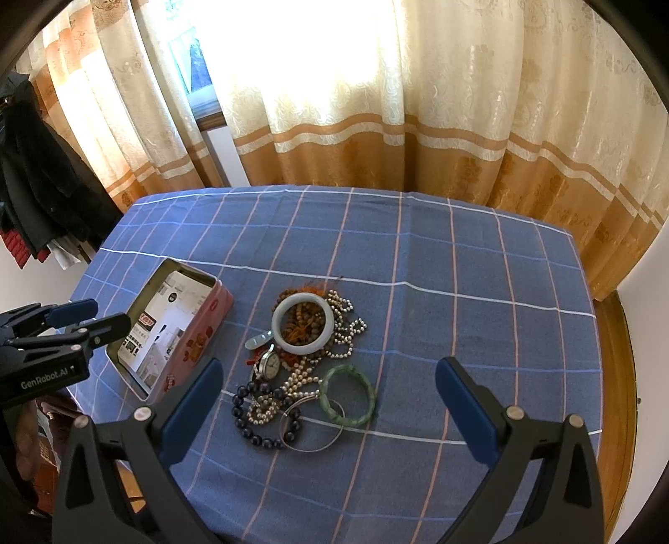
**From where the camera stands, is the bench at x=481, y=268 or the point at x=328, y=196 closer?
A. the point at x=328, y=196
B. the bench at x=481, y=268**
B

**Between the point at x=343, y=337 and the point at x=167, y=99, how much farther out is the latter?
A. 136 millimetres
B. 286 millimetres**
B

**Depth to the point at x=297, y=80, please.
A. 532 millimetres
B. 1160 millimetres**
A

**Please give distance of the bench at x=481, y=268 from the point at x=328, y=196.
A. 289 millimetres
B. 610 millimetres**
A

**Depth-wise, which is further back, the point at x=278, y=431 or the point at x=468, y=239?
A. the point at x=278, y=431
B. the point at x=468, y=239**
B

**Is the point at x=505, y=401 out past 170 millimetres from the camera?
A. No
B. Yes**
B

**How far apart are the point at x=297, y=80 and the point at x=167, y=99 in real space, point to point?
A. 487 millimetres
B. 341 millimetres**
A

